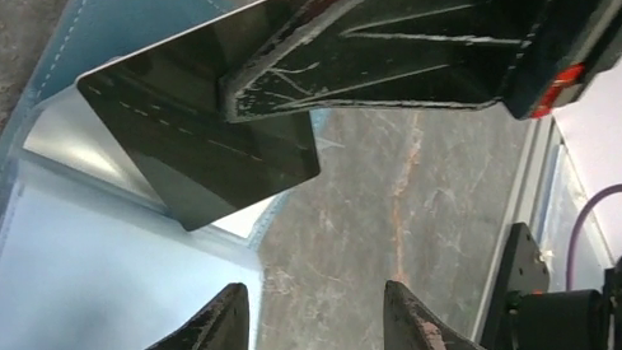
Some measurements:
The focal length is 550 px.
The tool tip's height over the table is 72 millimetres.
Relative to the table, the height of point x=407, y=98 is 96 millimetres.
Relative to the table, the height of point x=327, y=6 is 99 millimetres.
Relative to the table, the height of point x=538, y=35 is 132 millimetres.
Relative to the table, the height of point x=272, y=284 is 0 millimetres.
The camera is 171 millimetres above the table.
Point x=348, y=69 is 89 millimetres above the table.
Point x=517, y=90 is 121 millimetres above the table.
